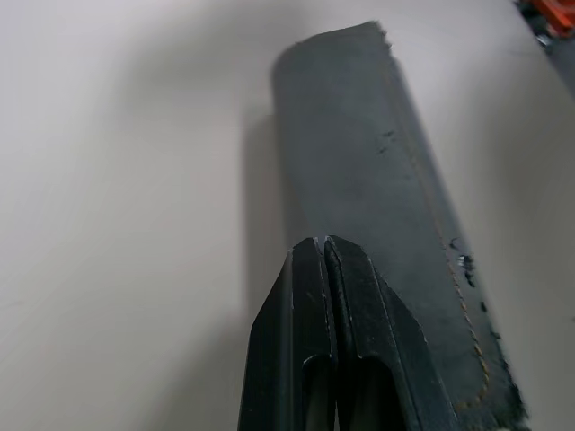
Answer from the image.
Determine whether the case at (x=359, y=152) is positioned at a distance of less than 5 cm from the camera.
no
Can you tell me whether pixel (x=259, y=267) or pixel (x=503, y=392) is closer to the camera?
pixel (x=503, y=392)
How far away from the viewer does pixel (x=407, y=258) sit in centimetres? Roughly is fine.
9
Can you tell if pixel (x=255, y=242) is more than 24 cm away from the camera?
no
Now find how far the case at (x=359, y=152) is from pixel (x=259, y=267). Report lengths in centimetres. Roughly is fine.
5
